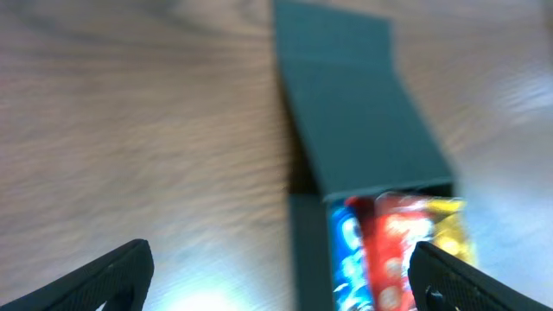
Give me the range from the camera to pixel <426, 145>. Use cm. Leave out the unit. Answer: 35.4
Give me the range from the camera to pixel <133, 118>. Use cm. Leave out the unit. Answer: 26.2
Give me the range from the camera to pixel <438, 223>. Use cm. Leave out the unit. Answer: 31.3
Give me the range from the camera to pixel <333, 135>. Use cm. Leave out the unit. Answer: 30.2
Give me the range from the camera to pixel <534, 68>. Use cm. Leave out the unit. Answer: 62.9
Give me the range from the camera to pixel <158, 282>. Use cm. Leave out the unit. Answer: 26.4
